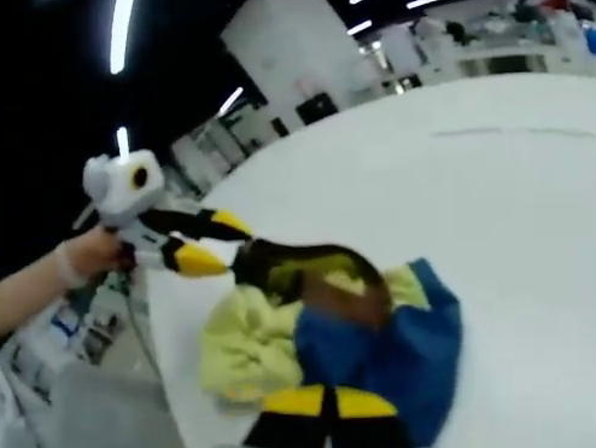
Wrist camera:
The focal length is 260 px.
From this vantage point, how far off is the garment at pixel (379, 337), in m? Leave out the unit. 0.121
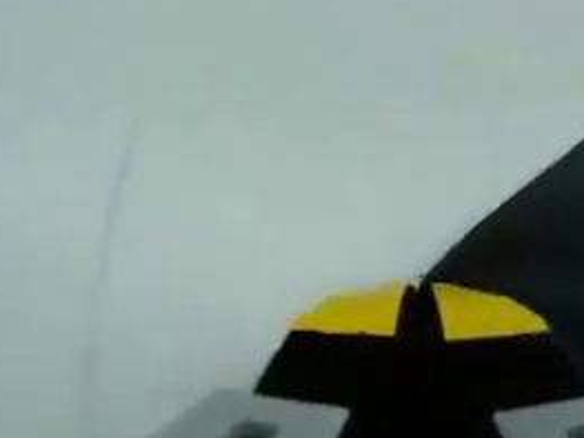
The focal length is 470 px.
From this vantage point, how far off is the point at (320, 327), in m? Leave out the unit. 0.103
